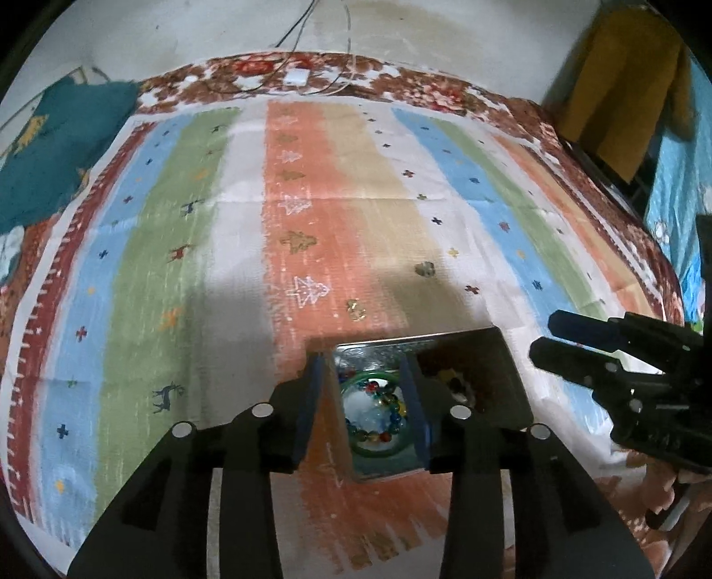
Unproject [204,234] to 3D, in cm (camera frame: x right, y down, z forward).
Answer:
(-18.6, -7.2, 28.2)

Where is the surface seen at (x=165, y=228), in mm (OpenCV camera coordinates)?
(-247, -83, 275)

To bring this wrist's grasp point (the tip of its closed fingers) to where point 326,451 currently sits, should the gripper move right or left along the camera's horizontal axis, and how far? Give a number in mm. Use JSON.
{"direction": "left", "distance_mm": 27}

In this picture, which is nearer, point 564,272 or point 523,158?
point 564,272

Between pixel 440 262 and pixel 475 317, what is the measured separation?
0.082 metres

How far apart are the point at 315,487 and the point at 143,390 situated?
16.9 centimetres

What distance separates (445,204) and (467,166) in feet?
0.617

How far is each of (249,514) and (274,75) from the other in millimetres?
952

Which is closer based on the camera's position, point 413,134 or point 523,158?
point 413,134

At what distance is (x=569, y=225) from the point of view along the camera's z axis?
50.0 centimetres

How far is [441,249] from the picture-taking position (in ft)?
1.119

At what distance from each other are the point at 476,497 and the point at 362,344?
13.7 cm

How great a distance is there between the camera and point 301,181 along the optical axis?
1.206 ft

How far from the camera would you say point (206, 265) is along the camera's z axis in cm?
26.0

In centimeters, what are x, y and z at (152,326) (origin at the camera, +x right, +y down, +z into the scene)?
(-20.4, 3.2, 21.0)

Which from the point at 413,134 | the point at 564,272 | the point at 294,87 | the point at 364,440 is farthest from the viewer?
the point at 294,87

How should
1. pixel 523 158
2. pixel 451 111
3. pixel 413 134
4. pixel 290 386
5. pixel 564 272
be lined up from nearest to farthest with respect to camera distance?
1. pixel 290 386
2. pixel 564 272
3. pixel 413 134
4. pixel 523 158
5. pixel 451 111

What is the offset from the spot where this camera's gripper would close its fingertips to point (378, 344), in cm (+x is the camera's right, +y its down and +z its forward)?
(1.2, -0.1, 5.2)

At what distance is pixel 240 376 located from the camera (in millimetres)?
207

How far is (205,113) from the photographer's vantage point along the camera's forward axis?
18.39 inches

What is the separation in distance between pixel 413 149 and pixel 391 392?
1.540 ft

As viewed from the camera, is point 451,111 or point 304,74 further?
point 451,111

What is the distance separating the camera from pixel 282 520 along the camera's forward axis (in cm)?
14.6

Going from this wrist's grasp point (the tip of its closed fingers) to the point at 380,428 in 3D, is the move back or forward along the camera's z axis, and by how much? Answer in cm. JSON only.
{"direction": "forward", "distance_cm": 6.8}

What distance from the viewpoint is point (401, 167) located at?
1.444 feet

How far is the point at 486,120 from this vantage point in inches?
30.42

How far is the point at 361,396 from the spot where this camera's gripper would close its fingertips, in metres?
0.100
